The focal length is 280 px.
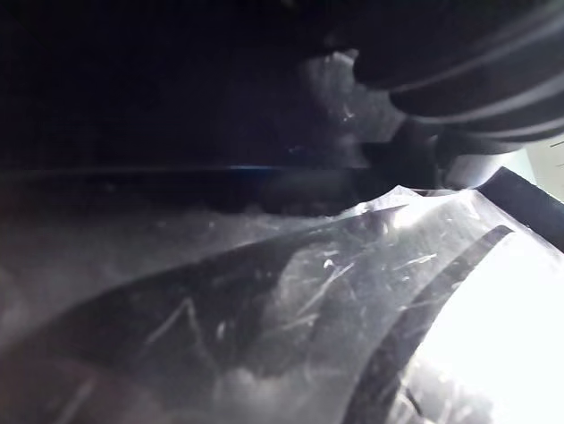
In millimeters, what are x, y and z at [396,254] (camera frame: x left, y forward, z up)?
(-36, 87, -13)

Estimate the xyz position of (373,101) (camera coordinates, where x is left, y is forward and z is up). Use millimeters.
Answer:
(-24, 75, 29)

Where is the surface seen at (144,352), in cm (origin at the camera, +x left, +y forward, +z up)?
(2.4, 4.8, -2.5)

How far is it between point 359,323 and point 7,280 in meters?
0.07

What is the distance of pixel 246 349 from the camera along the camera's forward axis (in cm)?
5.4

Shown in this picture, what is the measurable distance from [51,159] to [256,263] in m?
0.04

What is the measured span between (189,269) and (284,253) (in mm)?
24

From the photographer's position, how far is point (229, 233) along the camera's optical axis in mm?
66

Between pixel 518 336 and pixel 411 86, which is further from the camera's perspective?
pixel 518 336

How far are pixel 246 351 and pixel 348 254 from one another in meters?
0.04

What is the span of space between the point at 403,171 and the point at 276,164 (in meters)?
0.04

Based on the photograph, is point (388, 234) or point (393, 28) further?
point (388, 234)

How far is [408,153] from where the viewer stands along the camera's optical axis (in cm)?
7.8

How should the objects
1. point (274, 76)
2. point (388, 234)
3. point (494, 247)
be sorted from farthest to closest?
point (494, 247) > point (388, 234) > point (274, 76)

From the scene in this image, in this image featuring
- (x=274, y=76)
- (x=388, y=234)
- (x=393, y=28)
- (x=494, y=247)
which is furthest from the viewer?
(x=494, y=247)

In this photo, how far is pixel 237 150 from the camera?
64 mm

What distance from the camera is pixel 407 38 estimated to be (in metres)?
0.04

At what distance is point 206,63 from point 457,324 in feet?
0.30

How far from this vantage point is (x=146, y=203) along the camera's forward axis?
5.8 cm

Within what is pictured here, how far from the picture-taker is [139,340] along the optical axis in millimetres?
49

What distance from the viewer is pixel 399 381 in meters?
0.06

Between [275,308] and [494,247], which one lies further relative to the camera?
[494,247]

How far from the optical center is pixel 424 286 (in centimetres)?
8.5
